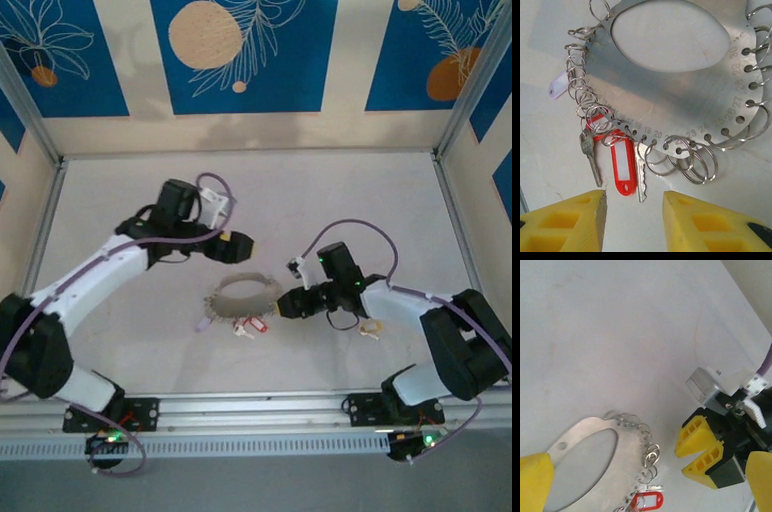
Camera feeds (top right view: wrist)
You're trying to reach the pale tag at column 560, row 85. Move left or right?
left
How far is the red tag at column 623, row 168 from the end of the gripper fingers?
0.065 m
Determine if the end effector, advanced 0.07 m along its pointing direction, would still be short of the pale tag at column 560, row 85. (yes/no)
yes
